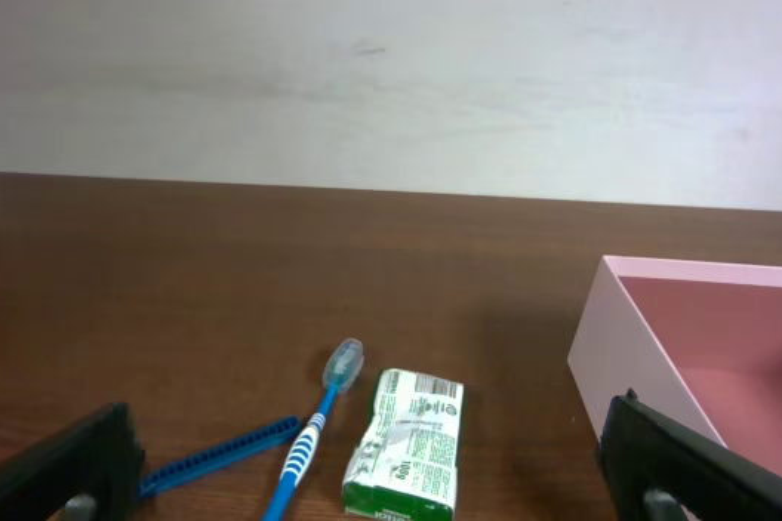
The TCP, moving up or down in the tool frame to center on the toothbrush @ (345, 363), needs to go 134mm down.
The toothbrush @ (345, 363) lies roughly 230mm from the fingertips.
